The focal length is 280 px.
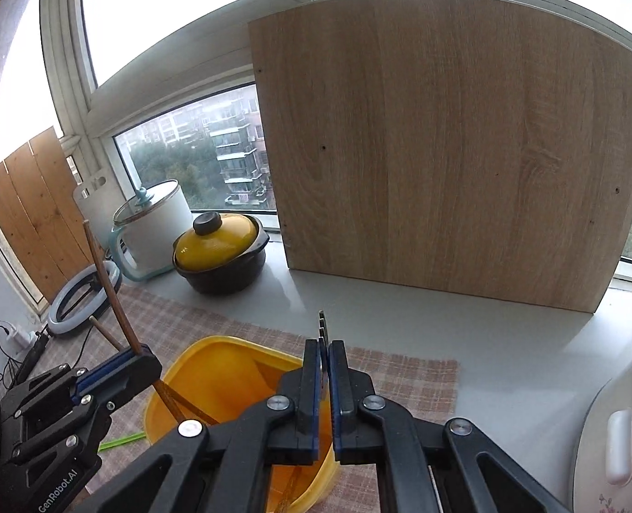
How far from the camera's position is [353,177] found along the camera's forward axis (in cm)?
35.9

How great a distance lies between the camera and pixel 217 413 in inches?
9.06

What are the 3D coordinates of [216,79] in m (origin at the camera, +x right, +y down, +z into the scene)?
(-0.169, -0.306, 0.390)

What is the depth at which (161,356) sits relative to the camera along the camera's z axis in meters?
0.374

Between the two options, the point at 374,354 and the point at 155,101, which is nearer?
the point at 374,354

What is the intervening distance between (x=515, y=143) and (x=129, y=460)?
0.623 m

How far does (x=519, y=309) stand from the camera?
33.5 cm

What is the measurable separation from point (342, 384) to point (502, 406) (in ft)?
0.927

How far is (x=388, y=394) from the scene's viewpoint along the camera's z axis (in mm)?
284

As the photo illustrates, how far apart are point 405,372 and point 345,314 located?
0.405 feet

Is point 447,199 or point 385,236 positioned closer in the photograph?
point 447,199

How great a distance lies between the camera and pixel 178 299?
0.474 metres

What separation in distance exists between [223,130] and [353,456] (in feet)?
1.978

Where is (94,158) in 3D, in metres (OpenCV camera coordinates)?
(-0.664, -0.308, 0.613)

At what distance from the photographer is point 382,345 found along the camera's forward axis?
341 mm

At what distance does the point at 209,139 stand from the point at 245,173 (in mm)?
119

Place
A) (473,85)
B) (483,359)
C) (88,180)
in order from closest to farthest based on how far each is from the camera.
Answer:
1. (473,85)
2. (483,359)
3. (88,180)

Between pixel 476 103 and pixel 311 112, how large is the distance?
0.671ft

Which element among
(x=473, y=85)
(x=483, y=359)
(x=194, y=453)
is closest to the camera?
(x=194, y=453)

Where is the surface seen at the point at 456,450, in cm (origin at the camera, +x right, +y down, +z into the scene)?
(3.6, 4.9, 5.2)

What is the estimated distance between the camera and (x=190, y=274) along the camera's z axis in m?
0.410

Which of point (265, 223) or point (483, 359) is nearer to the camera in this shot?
point (483, 359)

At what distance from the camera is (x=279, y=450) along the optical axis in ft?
0.205
